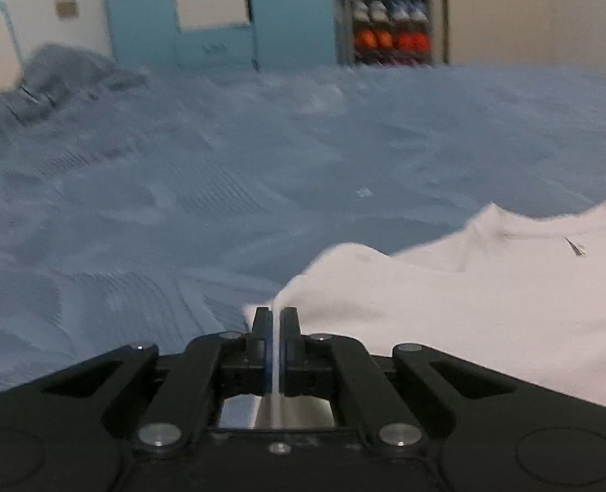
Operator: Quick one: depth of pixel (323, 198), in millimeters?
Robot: ~419 millimeters
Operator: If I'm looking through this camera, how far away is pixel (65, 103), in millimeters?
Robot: ~882 millimeters
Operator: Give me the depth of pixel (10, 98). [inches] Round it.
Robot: ~32 inches
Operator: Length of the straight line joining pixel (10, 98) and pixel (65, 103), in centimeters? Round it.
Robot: ~16 centimeters
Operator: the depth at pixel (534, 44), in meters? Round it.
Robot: ~2.03 meters
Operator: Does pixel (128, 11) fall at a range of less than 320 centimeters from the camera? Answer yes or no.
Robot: yes
